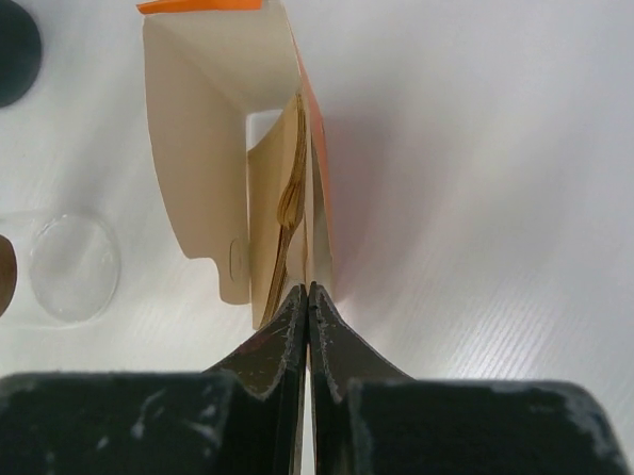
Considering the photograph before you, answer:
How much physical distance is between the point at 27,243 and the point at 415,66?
32.2 cm

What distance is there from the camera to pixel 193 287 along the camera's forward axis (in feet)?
0.962

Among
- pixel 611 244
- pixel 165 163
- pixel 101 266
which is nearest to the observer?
pixel 165 163

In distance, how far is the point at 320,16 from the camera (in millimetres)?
279

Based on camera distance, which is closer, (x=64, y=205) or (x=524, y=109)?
(x=524, y=109)

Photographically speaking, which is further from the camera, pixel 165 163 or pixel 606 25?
pixel 606 25

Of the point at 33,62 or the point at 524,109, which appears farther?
the point at 33,62

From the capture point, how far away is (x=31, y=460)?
2.9 cm

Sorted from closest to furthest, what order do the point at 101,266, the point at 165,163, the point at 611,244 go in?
the point at 165,163 < the point at 611,244 < the point at 101,266

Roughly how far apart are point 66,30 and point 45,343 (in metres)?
0.249

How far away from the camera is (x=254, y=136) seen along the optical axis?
26.8 centimetres

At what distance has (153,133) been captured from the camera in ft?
0.525

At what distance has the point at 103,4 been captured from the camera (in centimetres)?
32.3

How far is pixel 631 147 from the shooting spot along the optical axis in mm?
230

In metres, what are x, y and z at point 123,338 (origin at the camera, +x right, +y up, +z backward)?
(-0.143, -0.074, -0.306)

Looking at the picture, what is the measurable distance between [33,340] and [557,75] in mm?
414

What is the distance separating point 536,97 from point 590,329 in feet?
0.450

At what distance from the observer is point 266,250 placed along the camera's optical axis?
9.42 inches

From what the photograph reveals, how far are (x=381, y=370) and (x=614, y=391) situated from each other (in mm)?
221

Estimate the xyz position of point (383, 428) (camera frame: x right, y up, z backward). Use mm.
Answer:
(5, -14, -31)

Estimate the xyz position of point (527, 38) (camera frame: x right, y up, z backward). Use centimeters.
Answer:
(12.6, 11.9, -24.6)

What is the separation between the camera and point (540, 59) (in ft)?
0.799
